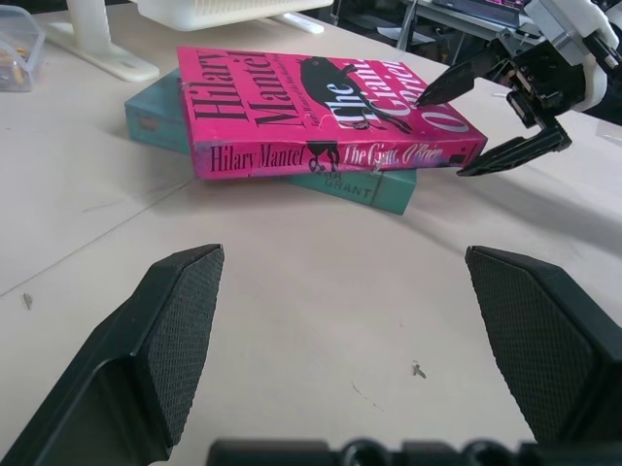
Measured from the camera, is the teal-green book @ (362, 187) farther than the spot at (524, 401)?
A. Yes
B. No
A
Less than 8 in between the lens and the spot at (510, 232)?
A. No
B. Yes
A
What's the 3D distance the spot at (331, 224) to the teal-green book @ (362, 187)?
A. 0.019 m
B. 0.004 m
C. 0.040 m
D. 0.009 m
C
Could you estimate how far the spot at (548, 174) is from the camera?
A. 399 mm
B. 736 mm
A
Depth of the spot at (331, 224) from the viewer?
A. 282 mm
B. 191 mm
A
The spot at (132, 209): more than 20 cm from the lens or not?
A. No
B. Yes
B
